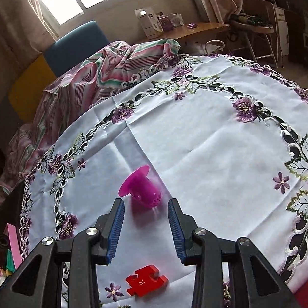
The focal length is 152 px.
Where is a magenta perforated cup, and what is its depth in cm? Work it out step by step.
Pixel: (143, 189)
Edges: (127, 177), (161, 194)
Size in the image = √((161 − 127)² + (194 − 177)²) = 38 px
True size ≈ 5.0 cm
Depth = focal length × true size ÷ size in the image = 152 × 5.0 ÷ 38 = 20.0 cm
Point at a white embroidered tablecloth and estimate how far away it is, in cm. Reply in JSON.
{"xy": [210, 149], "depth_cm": 21.3}
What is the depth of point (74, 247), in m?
0.063
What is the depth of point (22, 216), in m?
0.323
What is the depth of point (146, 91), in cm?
37.5
